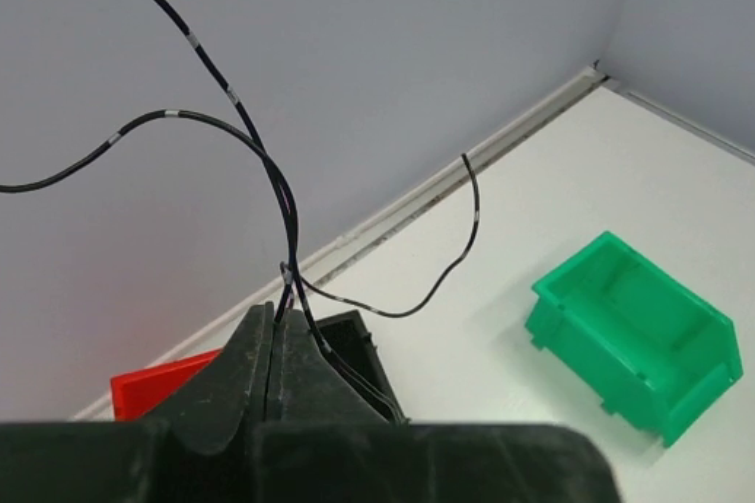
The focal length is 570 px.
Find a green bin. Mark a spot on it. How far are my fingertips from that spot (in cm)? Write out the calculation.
Where the fingertips would meet: at (277, 316), depth ~ 14.9 cm
Green bin: at (653, 349), depth ~ 59.8 cm
Forward = object depth - fingertip depth = 59.8 - 14.9 = 44.9 cm
Right of the fingertips ~ 38.0 cm
Down from the fingertips ~ 8.4 cm
Total distance = sqrt(forward**2 + right**2 + down**2) = sqrt(44.9**2 + 38.0**2 + 8.4**2) = 59.4 cm
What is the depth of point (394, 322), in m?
0.634
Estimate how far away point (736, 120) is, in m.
0.799
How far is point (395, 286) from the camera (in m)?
0.663
